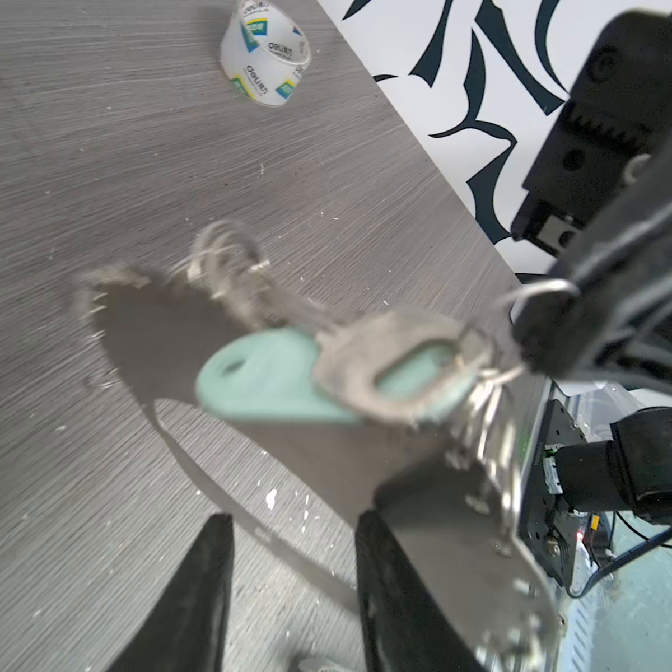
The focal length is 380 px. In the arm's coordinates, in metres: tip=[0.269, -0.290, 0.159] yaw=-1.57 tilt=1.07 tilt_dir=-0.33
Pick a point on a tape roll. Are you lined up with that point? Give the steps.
Tape roll: pixel (265, 57)
Going straight down, the gripper lands at: (154, 546)
Gap right in the image ~ 0.028 m
Gap up in the image ~ 0.382 m
Image right, in the arm's axes = (cos(yaw), sin(yaw)) = (cos(-1.57), sin(-1.57)) = (0.001, -1.000)
Image up, in the arm's axes = (-sin(yaw), cos(yaw)) = (1.000, 0.001)
Move = gap right * image right + gap up * image up = 0.028 * (0.001, -1.000) + 0.382 * (1.000, 0.001) = (0.382, -0.028) m
Goal = tip + move = (0.269, -0.290) + (0.382, -0.028) = (0.651, -0.318) m
Distance to move = sqrt(0.382**2 + (-0.028)**2) = 0.383 m
Lined up (within 0.02 m)? 0.383 >= 0.02, so no
